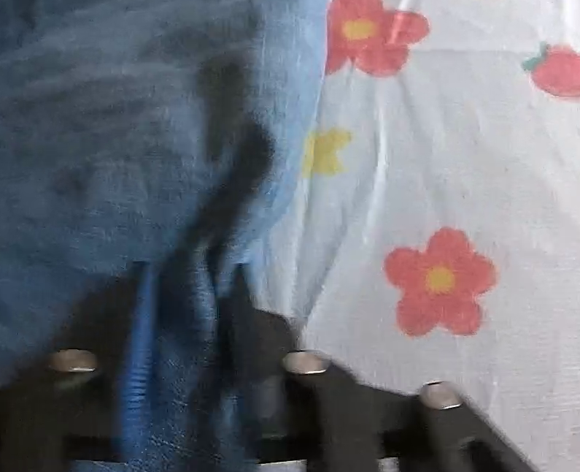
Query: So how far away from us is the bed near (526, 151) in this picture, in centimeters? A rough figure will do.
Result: 14 cm
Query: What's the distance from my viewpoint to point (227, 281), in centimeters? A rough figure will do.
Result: 12 cm
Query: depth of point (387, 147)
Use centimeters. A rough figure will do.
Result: 16 cm
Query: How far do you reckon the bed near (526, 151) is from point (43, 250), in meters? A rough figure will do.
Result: 0.17 m
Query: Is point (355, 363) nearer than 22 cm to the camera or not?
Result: yes
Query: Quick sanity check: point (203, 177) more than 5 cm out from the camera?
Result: yes
